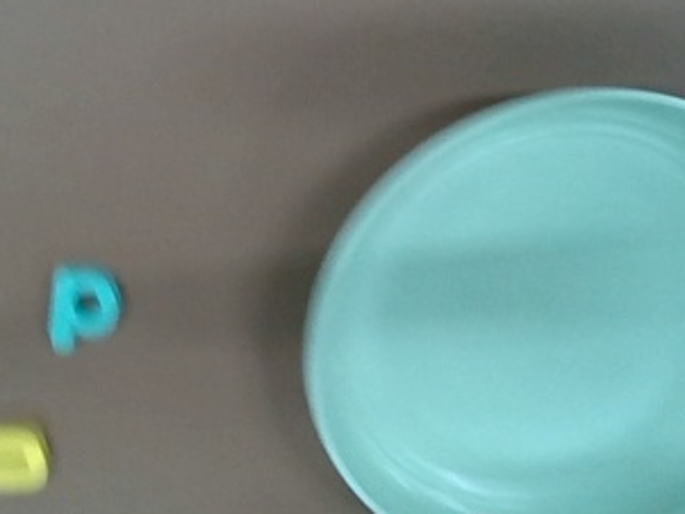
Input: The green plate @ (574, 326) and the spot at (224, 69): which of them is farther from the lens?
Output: The green plate @ (574, 326).
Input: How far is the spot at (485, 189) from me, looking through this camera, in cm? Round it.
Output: 33 centimeters.
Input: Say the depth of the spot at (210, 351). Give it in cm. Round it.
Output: 35 centimeters.
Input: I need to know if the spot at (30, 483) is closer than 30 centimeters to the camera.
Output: No.
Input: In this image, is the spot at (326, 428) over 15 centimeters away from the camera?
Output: Yes.
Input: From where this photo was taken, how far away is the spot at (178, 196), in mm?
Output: 326 millimeters.
